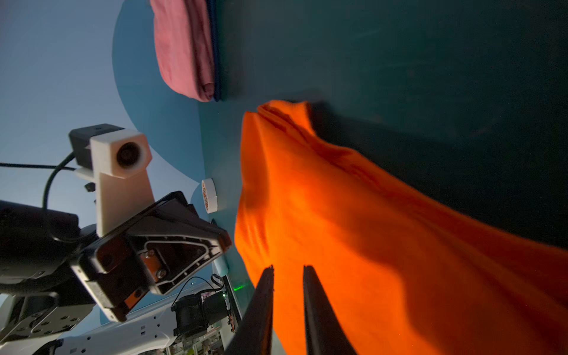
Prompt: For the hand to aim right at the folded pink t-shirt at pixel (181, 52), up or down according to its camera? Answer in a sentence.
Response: In image space, the end effector points at the folded pink t-shirt at pixel (181, 52) after moving up.

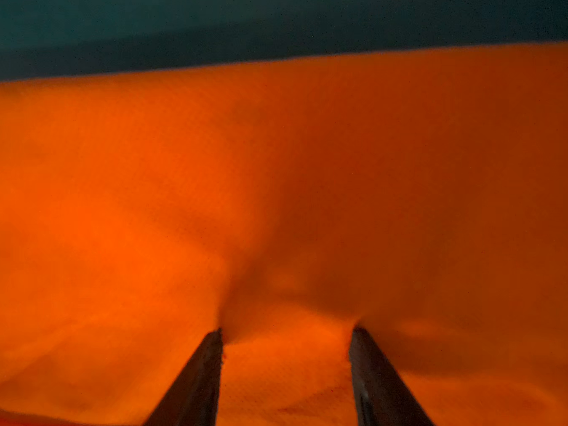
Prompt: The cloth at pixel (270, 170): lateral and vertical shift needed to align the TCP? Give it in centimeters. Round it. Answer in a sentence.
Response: To aim the arm at the cloth at pixel (270, 170), jog it 0 centimeters left and 6 centimeters up.

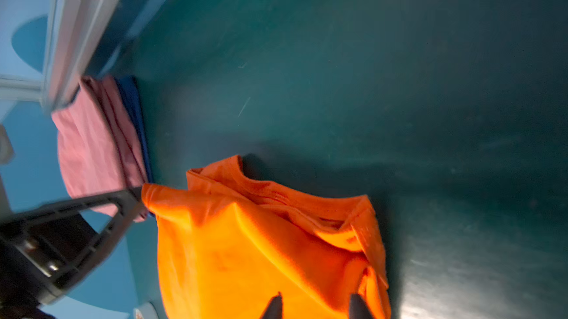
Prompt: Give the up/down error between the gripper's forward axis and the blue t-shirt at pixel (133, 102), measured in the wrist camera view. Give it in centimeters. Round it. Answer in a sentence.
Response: According to the wrist camera, the blue t-shirt at pixel (133, 102) sits relative to the claw's center line at 4 centimeters up.

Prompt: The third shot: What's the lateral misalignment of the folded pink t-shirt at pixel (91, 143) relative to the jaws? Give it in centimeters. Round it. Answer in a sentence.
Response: The off-center distance of the folded pink t-shirt at pixel (91, 143) from the gripper centerline is 34 centimeters left.

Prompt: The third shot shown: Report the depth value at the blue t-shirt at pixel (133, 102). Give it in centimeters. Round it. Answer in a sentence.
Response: Looking through the camera, the blue t-shirt at pixel (133, 102) is about 35 centimeters away.

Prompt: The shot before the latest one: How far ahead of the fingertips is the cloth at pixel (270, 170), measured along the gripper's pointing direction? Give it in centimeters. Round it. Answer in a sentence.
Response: Along the tool axis, the cloth at pixel (270, 170) sits beyond the tool tip by 1 centimeter.

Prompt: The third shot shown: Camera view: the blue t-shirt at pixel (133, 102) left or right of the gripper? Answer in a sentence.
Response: Relative to the gripper, the blue t-shirt at pixel (133, 102) is on the left.

